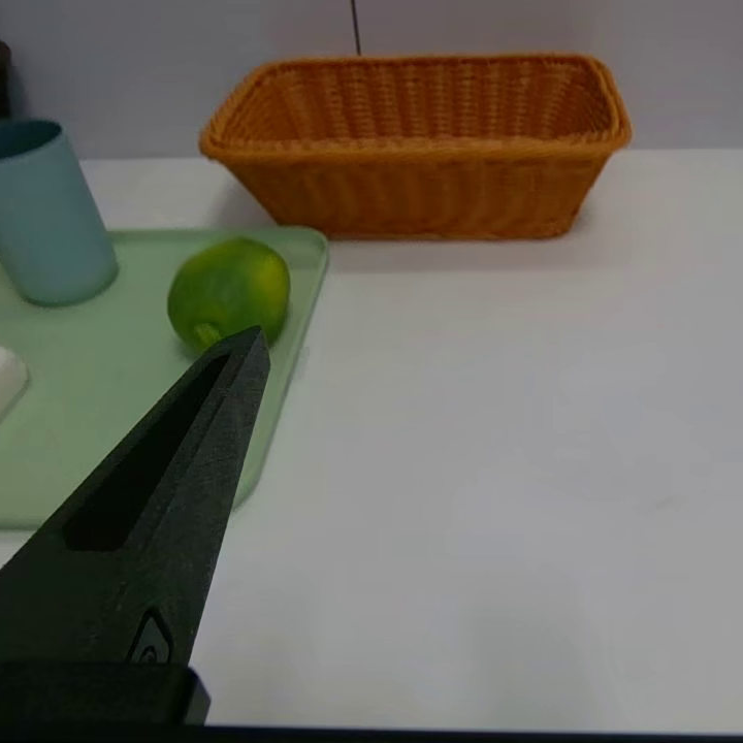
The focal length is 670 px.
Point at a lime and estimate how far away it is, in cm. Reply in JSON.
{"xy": [231, 282], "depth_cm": 36.8}
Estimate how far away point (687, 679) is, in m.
0.26
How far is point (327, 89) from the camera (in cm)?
57.8
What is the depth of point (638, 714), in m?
0.25
